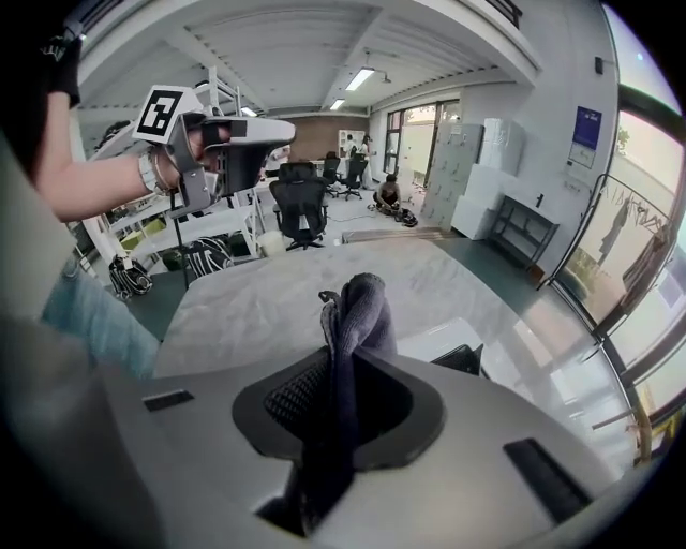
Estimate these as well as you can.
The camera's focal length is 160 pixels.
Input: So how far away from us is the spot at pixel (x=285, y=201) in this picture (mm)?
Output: 1355
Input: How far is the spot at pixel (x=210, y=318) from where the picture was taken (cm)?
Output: 22.6
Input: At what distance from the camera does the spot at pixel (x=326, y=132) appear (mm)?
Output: 4413
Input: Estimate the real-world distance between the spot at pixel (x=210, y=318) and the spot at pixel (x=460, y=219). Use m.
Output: 2.719
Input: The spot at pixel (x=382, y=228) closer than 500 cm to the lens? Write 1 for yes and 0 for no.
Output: 1
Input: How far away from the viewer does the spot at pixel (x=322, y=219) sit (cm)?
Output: 165.9
